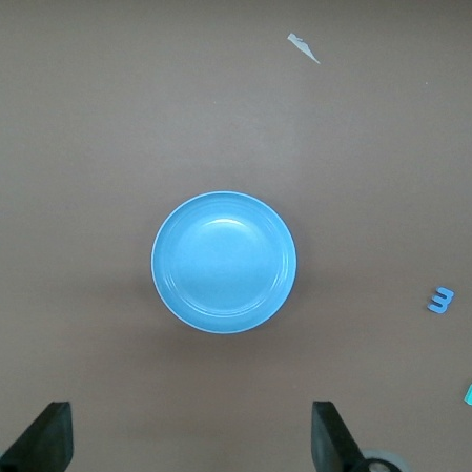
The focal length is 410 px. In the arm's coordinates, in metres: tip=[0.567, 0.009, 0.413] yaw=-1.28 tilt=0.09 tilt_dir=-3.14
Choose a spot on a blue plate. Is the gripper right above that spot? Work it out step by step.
Blue plate: at (223, 249)
Spot straight below the gripper: (218, 249)
Error right in the image ~ 0.006 m
Error up in the image ~ 0.000 m
Image right, in the arm's axes = (cos(yaw), sin(yaw)) = (cos(-1.28), sin(-1.28)) = (0.287, -0.958)
Image up, in the arm's axes = (-sin(yaw), cos(yaw)) = (0.958, 0.287)
Move = error right * image right + error up * image up = 0.006 * (0.287, -0.958) + 0.000 * (0.958, 0.287) = (0.002, -0.006) m
Target = tip + move = (0.567, 0.009) + (0.002, -0.006) = (0.569, 0.003) m
Length of the move = sqrt(0.002**2 + (-0.006)**2) = 0.006 m
Lined up (within 0.02 m)? 0.006 < 0.02, so yes
